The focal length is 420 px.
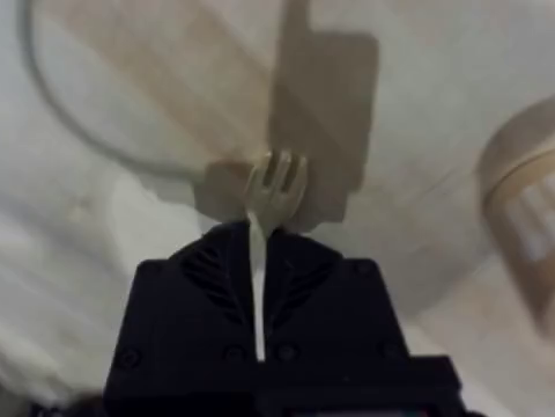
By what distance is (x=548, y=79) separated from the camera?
0.153 meters

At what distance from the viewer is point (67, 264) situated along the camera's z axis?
0.785 ft

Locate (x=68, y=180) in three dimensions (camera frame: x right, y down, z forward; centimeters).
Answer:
(-10.0, -1.4, 19.8)

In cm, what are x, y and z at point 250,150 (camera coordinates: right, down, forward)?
(-1.2, -2.6, 18.4)

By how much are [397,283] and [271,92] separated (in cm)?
12.4

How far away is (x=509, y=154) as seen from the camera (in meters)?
0.173

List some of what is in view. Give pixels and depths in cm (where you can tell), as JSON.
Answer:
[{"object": "fork", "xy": [264, 233]}, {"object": "tan container", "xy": [550, 255], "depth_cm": 14.4}]

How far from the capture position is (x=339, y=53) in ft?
0.499

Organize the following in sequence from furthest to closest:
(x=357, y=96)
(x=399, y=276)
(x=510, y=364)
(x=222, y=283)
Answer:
(x=510, y=364)
(x=399, y=276)
(x=357, y=96)
(x=222, y=283)

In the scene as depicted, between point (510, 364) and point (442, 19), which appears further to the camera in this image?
point (510, 364)

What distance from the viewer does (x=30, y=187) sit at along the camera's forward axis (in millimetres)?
203

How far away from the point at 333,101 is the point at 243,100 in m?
0.035

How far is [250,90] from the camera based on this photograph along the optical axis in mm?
163

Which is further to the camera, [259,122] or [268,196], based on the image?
[268,196]

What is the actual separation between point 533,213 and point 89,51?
0.576ft

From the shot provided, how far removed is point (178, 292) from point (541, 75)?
145 mm

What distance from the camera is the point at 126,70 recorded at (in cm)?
16.1

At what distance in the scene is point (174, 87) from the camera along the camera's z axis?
16.4 centimetres
